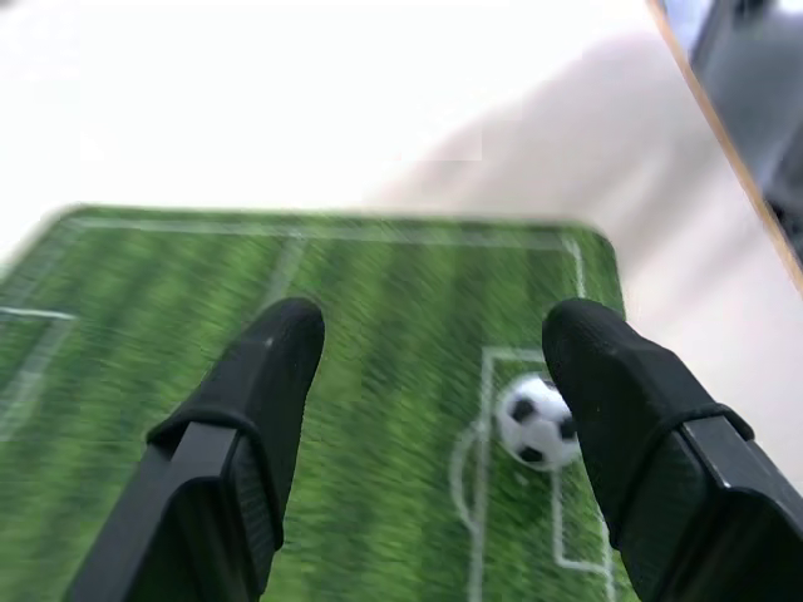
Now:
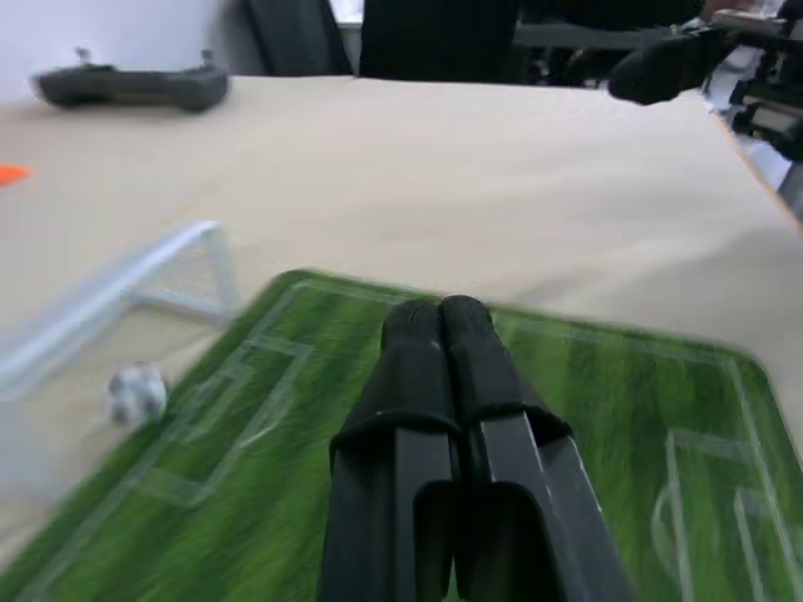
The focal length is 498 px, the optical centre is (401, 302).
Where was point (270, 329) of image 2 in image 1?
[36, 290]
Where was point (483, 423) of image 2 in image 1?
on the gripper
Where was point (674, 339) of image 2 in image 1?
[513, 223]
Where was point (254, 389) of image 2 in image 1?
[6, 373]
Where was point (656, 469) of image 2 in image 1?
[470, 395]
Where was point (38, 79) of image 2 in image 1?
out of view
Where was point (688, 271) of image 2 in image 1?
[541, 136]
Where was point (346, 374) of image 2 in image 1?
[121, 333]
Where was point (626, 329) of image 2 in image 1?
[459, 220]
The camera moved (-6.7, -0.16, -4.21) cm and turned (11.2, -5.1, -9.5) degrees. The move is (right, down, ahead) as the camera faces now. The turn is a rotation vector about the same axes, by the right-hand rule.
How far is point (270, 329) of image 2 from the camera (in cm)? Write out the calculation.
Same point in image 1: (36, 290)
Lens distortion: small
Without the rotation = (36, 290) rotated by (-11.2, 5.1, 9.5) degrees = (98, 332)
Disparity in x = 98 - 270 = -172 px
Pixels from centre = 98 - 401 = -303 px
Depth = (focal length · move right - pixels from centre · move ahead) / disparity = (498 · (-6.7) - (-303) · (-4.21)) / (-172) = (-3336.6 - 1275.63) / (-172) = -4612.23 / (-172) = 26.8 cm
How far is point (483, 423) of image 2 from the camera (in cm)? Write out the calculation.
Same point in image 1: it moves with the camera, so can't triangulate
Depth by eye ≈ 6.3 cm
